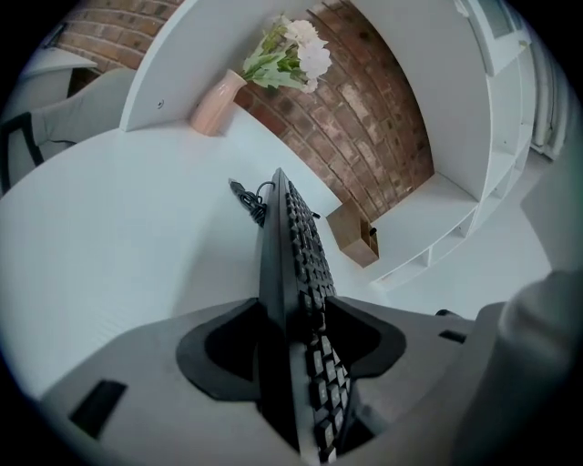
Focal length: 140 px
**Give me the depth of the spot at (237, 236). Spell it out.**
Seventeen centimetres.

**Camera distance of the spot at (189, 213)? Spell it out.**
Fourteen centimetres.

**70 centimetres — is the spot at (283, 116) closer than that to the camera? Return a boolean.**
True

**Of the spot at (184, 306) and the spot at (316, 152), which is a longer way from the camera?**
The spot at (316, 152).

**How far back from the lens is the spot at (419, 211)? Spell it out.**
Forty-two centimetres.

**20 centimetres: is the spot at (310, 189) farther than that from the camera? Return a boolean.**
True

